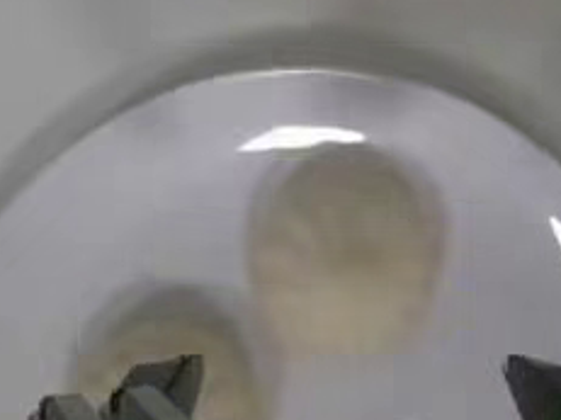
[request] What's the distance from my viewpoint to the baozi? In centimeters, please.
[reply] about 34.1 cm
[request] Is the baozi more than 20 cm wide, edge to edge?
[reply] nope
